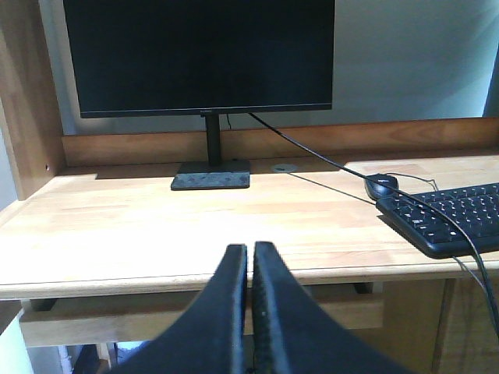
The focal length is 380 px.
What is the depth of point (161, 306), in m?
0.56
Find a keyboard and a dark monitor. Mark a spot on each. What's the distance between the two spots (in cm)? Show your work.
Keyboard: pixel (475, 209), depth ~ 63.4 cm
Dark monitor: pixel (198, 55), depth ~ 79.0 cm
Gap in the image plane ~ 56.0 cm
Depth gap = 79.0 - 63.4 = 15.6 cm
Straight-line distance = sqrt(gap in the image plane**2 + depth gap**2) = sqrt(56.0**2 + 15.6**2) = 58.1 cm
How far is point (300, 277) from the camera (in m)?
0.53
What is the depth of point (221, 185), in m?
0.82
